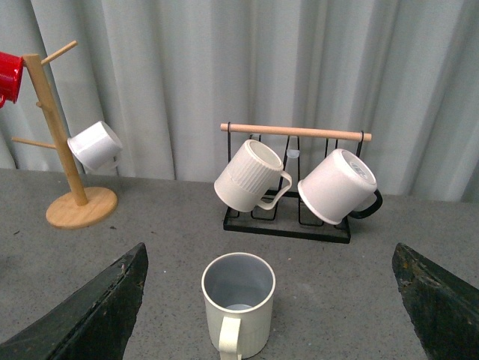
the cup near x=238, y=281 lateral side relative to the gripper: left
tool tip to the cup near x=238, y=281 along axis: 7.7 inches
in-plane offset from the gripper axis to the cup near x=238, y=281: 0.4 inches left and 9.2 inches down
